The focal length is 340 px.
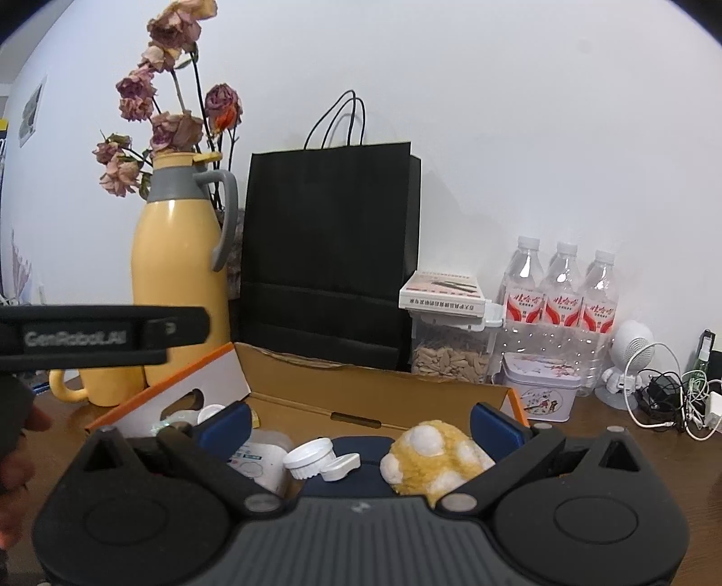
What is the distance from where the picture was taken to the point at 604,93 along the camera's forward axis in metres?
0.338

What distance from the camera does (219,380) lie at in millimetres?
358

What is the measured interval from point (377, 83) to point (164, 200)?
0.383 m

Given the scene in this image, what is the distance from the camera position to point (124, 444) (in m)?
0.066

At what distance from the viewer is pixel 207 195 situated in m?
0.386

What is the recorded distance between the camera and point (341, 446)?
272mm

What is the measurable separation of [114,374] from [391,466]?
0.358 metres

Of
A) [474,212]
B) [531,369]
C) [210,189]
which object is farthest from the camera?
[474,212]

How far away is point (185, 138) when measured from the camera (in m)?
0.375

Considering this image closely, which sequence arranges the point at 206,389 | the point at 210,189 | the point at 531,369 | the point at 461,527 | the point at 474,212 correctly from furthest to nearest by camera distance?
the point at 474,212 > the point at 210,189 > the point at 531,369 > the point at 206,389 > the point at 461,527

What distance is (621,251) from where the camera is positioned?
409 millimetres

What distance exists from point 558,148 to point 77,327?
1.906ft

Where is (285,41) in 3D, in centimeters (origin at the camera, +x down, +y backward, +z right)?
(-55.5, -46.6, -14.9)

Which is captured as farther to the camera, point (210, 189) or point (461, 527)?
point (210, 189)

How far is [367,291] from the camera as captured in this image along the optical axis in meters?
0.432

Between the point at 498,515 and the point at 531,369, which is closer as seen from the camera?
the point at 498,515

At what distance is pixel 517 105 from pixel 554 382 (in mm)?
416

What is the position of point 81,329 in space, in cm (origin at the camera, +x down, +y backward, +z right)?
(0.2, -9.1, -10.3)

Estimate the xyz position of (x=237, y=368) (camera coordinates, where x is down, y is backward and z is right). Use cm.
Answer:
(5.3, -39.0, -15.3)

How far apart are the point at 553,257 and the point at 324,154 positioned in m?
0.369

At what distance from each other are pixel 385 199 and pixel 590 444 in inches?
14.65

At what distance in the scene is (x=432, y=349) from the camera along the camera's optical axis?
1.365ft

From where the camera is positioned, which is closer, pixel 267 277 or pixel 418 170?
pixel 418 170
